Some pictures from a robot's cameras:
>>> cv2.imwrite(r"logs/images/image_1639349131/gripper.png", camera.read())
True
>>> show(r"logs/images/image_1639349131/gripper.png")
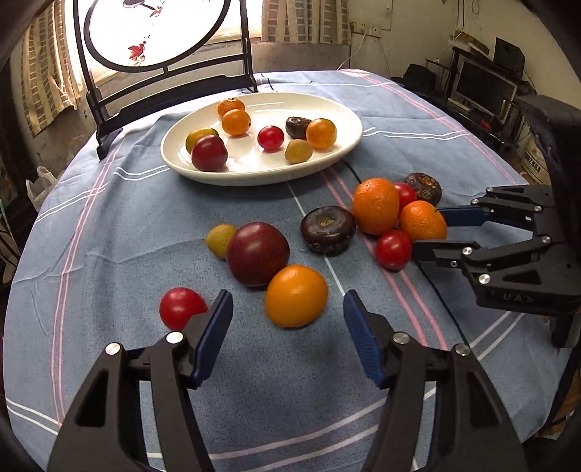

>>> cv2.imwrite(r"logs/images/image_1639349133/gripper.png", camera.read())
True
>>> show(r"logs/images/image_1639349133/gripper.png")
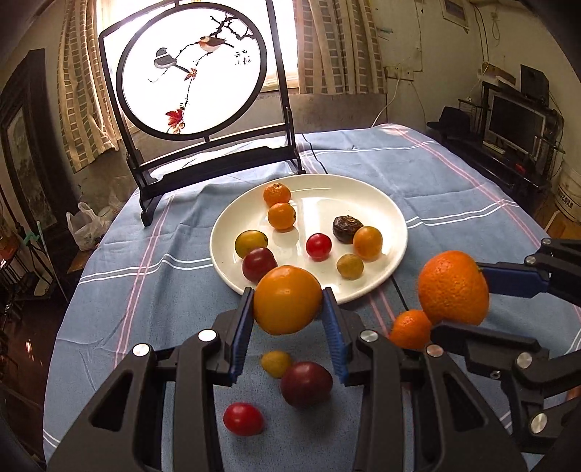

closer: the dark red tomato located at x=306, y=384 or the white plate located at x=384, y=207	the dark red tomato
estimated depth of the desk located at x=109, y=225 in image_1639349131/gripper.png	0.179 m
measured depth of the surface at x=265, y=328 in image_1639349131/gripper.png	0.133 m
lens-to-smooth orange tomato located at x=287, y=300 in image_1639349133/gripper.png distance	0.101 m
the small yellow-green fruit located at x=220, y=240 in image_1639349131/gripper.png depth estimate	0.154 m
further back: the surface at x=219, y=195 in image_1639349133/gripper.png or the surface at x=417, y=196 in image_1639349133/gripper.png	the surface at x=219, y=195 in image_1639349133/gripper.png
